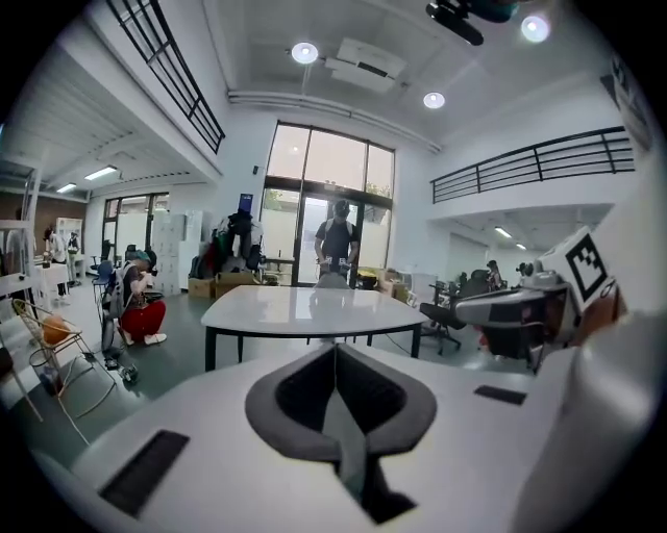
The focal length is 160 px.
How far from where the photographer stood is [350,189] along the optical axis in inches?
159.98

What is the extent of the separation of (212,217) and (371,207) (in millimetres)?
4204

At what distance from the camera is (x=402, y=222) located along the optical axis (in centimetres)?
432.5

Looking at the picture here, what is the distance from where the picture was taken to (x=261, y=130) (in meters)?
3.096

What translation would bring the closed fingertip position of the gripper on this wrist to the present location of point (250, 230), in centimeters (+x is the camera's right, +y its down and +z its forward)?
(-179.9, -81.7, 300.0)

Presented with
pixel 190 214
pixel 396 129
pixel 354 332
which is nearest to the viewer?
pixel 354 332

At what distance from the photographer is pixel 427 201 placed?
4.503 meters

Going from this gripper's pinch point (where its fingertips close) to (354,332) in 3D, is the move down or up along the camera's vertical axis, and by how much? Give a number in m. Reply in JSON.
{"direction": "down", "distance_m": 0.226}

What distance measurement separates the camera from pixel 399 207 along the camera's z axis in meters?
4.275

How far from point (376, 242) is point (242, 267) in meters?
3.653

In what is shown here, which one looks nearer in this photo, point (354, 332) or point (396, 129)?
point (354, 332)

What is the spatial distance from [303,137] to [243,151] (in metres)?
1.683

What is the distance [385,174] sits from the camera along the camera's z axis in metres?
4.391

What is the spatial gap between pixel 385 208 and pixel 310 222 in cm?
233.7

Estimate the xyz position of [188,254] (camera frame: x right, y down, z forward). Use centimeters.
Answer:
(-309.7, -24.3, 263.0)

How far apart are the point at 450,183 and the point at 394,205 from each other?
1.953m

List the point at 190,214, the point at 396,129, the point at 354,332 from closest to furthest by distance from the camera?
the point at 354,332, the point at 190,214, the point at 396,129

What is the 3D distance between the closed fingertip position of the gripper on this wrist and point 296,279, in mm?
3984

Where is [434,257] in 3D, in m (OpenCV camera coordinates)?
(3.313, -0.275, 4.686)

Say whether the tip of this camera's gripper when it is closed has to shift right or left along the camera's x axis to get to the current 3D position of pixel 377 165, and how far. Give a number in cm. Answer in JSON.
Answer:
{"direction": "right", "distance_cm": 135.6}

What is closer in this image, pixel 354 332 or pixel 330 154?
pixel 354 332

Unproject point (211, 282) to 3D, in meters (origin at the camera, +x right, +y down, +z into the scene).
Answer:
(-2.319, 0.317, 2.521)

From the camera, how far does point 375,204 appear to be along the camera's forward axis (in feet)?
14.204

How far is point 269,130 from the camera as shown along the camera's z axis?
316.2cm

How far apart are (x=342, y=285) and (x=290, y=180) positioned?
11.295 feet

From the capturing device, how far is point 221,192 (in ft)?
9.926
